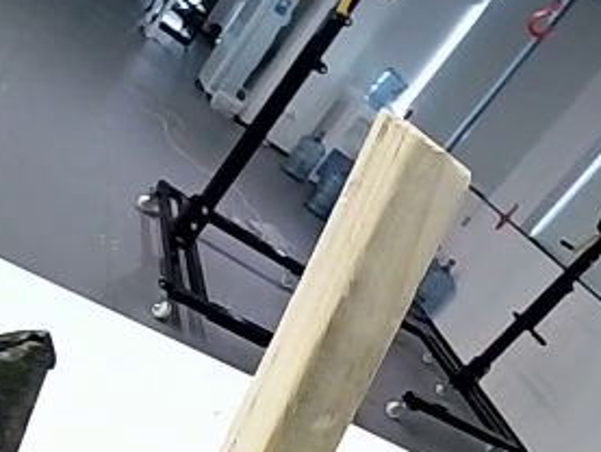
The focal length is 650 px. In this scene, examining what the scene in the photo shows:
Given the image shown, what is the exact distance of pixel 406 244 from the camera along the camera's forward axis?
0.377 ft

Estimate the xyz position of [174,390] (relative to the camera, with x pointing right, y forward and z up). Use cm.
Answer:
(-8.4, 44.4, -11.1)

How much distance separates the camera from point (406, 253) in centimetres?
11.5

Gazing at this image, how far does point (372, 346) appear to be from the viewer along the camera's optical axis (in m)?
0.12

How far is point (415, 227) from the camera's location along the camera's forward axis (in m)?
0.12

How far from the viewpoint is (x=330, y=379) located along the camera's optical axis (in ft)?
0.39

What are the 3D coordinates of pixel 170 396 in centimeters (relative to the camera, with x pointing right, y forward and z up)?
(-8.5, 43.5, -11.3)

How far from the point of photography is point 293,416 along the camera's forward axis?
0.396ft

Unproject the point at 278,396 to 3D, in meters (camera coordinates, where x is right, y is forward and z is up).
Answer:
(-0.004, 0.122, -0.032)

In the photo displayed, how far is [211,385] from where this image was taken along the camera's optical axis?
47.7cm

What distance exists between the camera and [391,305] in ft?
0.39

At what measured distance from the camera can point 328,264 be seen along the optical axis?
0.395 feet
